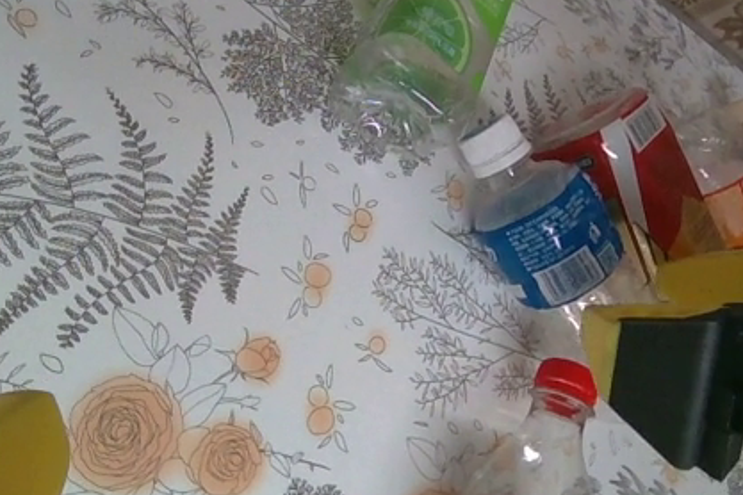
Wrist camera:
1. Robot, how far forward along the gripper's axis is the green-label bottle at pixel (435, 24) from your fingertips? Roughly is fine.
237 millimeters
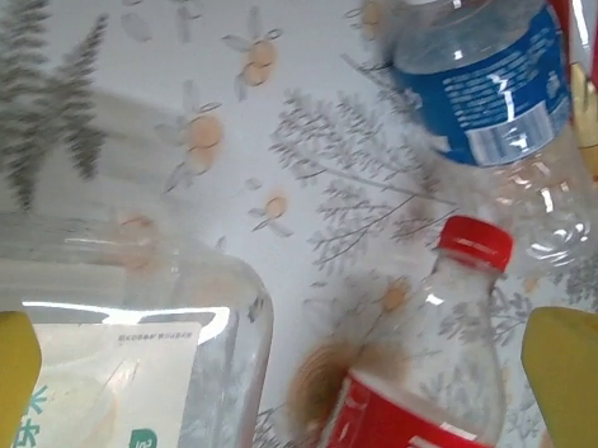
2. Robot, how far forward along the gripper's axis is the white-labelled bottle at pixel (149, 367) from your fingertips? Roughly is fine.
49 millimeters
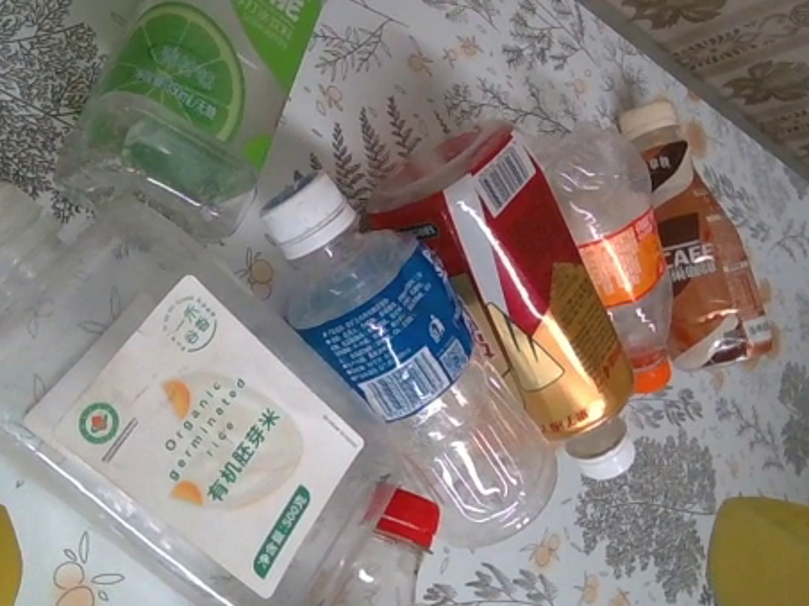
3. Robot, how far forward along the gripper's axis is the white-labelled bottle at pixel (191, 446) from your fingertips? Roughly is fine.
96 millimeters
